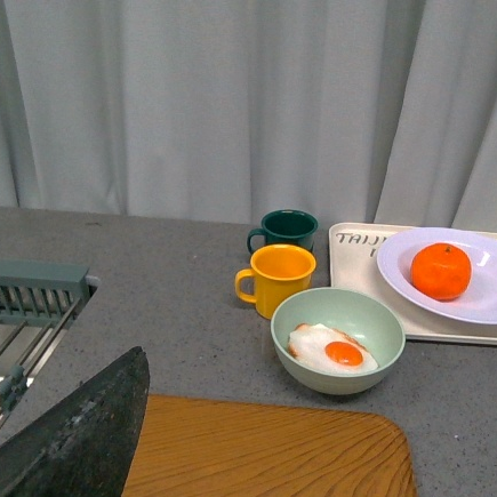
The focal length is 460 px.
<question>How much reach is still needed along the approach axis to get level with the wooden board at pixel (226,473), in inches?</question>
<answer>6.2 in</answer>
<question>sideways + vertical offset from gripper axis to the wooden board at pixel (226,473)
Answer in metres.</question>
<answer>0.062 m left, 0.246 m down</answer>
